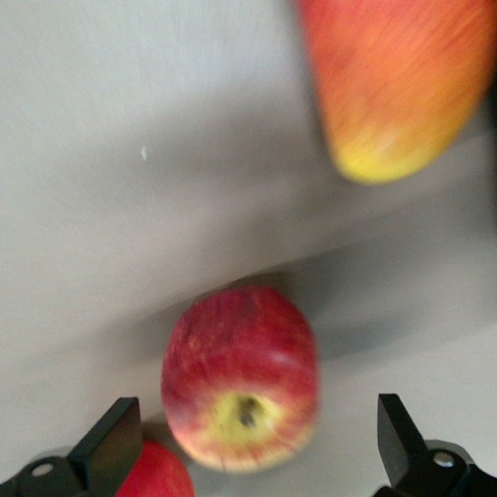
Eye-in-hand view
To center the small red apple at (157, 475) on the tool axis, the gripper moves 6 centimeters to the left and 6 centimeters down.
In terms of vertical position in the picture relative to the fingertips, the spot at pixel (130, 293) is further up.
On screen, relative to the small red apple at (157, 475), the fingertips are higher.
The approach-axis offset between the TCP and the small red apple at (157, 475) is 4 centimeters.
